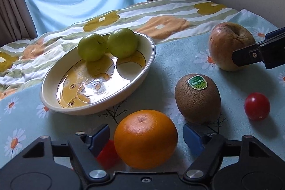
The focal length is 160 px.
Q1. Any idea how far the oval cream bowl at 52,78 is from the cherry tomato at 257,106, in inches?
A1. 12.2 inches.

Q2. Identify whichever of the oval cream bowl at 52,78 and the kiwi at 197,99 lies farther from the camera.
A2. The oval cream bowl.

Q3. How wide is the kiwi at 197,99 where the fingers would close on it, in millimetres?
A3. 48 millimetres.

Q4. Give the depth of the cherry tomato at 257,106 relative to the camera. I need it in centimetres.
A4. 14.3 centimetres.

